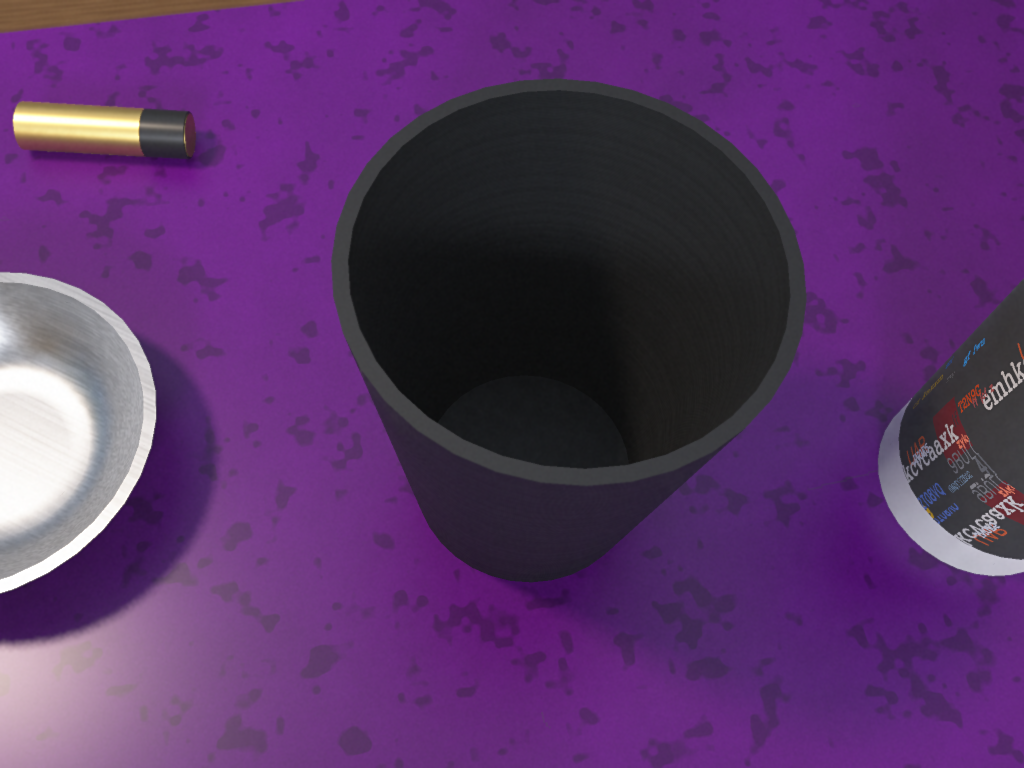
I'd like the distance from the camera to the battery located at column 104, row 130. In cm, please.
Answer:
31.5 cm
Tell me how far into the scene pixel column 42, row 84 sits, measured from the camera. In cm, please.
Answer:
33.7 cm
Distance of pixel column 636, row 423 from the lens? In cm, please.
Answer:
28.0 cm
Need the closer of pixel column 344, row 192 and the cup located at column 562, row 312 to the camera.
Answer:
The cup located at column 562, row 312
Check the photo: how much farther is pixel column 552, row 359 than pixel column 557, row 138? In cm, please.
Answer:
6.7 cm
Looking at this photo, what's the depth of pixel column 202, row 341? In cm, please.
Answer:
30.0 cm
Please tell me the depth of pixel column 399, row 475 as seen from the camera. In cm, please.
Answer:
28.7 cm
